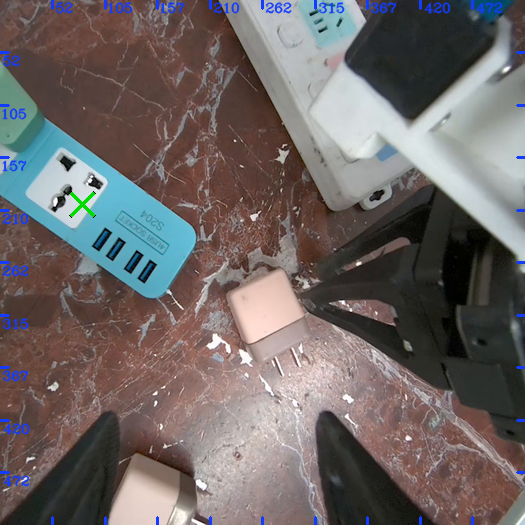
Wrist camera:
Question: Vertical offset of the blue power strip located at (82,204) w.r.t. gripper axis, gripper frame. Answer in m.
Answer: 0.038 metres up

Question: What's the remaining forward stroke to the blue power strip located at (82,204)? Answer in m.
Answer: Approx. 0.107 metres

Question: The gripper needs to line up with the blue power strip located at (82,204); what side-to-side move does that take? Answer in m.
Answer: 0.078 metres to the left

